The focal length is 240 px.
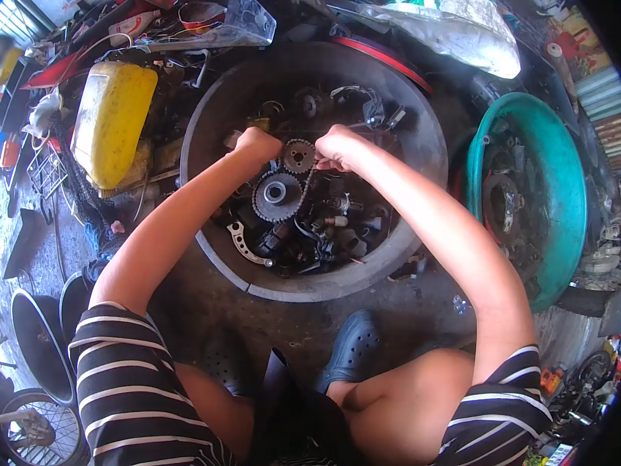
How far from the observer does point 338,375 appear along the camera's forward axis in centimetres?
43.3

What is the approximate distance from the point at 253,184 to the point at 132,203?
0.372 metres

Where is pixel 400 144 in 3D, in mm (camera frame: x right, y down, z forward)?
(201, -191, 472)

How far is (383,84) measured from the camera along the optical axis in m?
0.411

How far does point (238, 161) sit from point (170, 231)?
115mm

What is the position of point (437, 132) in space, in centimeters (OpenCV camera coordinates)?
(23.3, -17.8, 36.0)

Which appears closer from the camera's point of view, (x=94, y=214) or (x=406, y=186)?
(x=406, y=186)

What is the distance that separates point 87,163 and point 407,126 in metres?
0.669

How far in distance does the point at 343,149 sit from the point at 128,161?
453 mm

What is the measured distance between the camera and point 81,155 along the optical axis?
11.72 inches

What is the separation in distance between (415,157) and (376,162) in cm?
24.6

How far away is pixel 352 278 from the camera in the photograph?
36.5 cm

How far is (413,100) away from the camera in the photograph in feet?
1.237

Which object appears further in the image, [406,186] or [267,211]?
[267,211]

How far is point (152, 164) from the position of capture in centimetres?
46.5

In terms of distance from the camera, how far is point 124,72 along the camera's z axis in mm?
257

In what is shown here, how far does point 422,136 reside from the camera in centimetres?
39.6

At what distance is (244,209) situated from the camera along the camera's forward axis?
406 millimetres

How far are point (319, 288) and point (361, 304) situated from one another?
0.231 metres

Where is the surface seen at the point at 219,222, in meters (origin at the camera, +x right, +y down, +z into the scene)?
(-0.157, -0.018, 0.391)

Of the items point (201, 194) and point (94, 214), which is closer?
point (201, 194)
